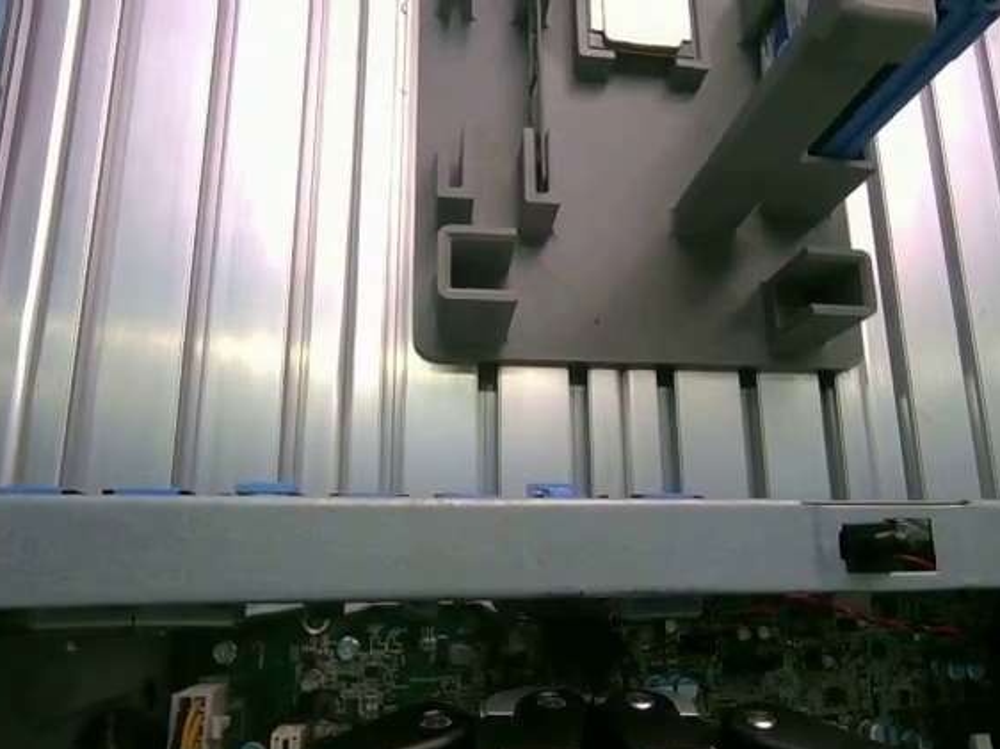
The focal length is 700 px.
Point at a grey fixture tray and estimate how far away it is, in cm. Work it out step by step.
Position in the image: (570, 271)
Edges: (417, 177), (855, 188)
Size in pixels = √((855 − 417)² + (188 − 177)²) = 438 px
Physical size ≈ 19.9 cm
Depth = focal length × physical size / size in pixels = 700 × 19.9 / 438 = 31.8 cm
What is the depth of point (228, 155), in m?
0.304
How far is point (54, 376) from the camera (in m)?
0.273
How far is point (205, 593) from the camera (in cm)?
10.8
